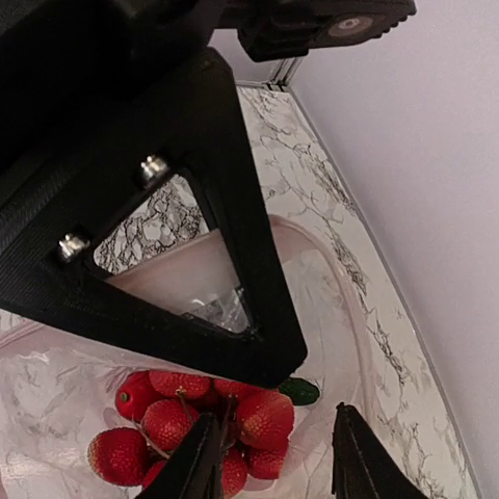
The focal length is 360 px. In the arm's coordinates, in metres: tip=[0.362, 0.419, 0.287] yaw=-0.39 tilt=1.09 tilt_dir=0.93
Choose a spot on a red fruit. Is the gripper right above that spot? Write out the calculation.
Red fruit: at (265, 415)
Spot straight below the gripper: (151, 440)
Offset right in the picture ~ 0.042 m
Offset up in the picture ~ 0.015 m
Picture right, in the arm's axes = (cos(yaw), sin(yaw)) = (cos(-0.39), sin(-0.39)) = (0.925, -0.380)
Picture up, in the arm's axes = (-sin(yaw), cos(yaw)) = (0.380, 0.925)
Move = offset right * picture right + offset up * picture up = 0.042 * (0.925, -0.380) + 0.015 * (0.380, 0.925) = (0.045, -0.002) m
Goal = tip + move = (0.362, 0.419) + (0.045, -0.002) = (0.407, 0.417) m
Length of the move = sqrt(0.045**2 + (-0.002)**2) = 0.045 m
Lined up (within 0.02 m)? 0.045 >= 0.02, so no
